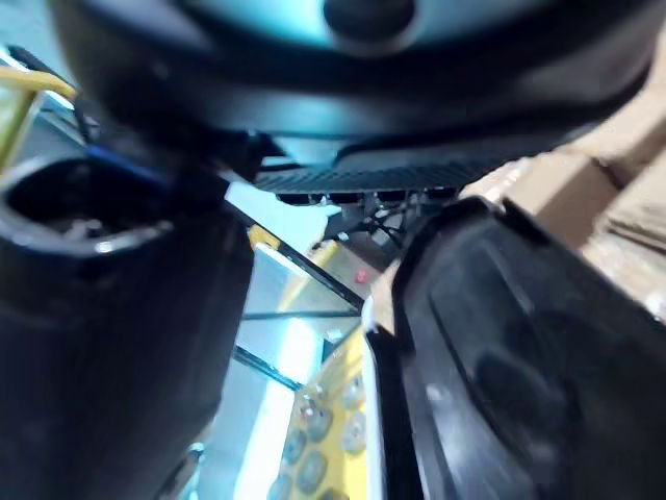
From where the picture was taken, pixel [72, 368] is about 4 centimeters away.
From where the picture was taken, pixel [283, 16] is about 4 centimeters away.
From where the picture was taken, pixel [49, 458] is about 5 centimeters away.
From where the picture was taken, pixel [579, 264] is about 12 centimeters away.
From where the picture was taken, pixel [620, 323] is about 10 centimeters away.
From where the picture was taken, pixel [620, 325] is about 10 centimeters away.
